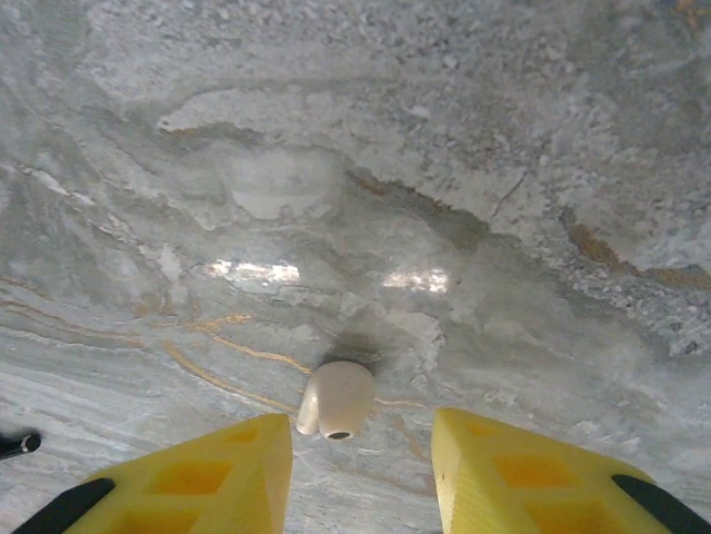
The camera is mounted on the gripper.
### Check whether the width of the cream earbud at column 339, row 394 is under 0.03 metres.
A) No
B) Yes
B

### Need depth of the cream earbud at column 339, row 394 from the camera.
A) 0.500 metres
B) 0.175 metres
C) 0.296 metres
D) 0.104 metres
D

